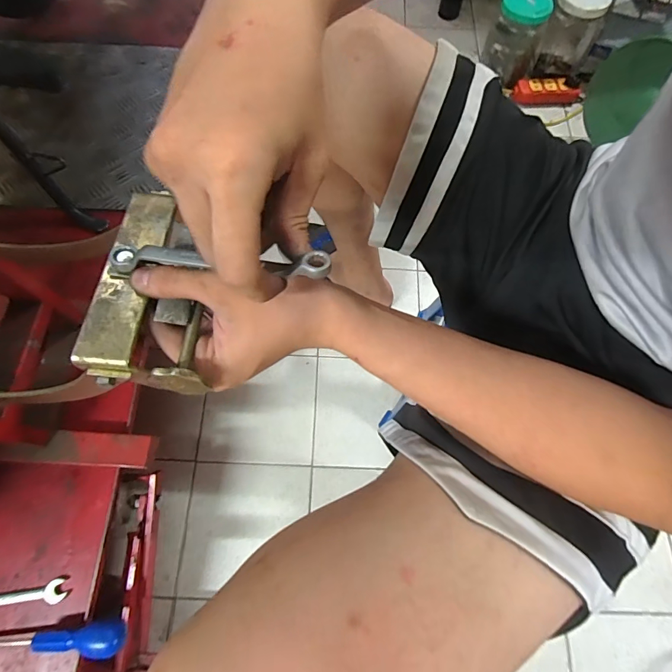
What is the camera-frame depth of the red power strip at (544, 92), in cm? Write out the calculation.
Opposite edges: (505, 93), (582, 92)
Real size across the line of sight ≈ 20.0 cm
Apparent size = √((582 - 505)² + (93 - 92)²) = 77 px
Focal length ≈ 390 px
Depth = focal length × real size / apparent size = 390 × 20.0 / 77 = 101.3 cm
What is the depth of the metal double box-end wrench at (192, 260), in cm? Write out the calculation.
Opposite edges: (108, 260), (331, 263)
Real size across the line of sight ≈ 12.3 cm
Apparent size = √((331 - 108)² + (263 - 260)²) = 223 px
Depth = focal length × real size / apparent size = 390 × 12.3 / 223 = 21.5 cm
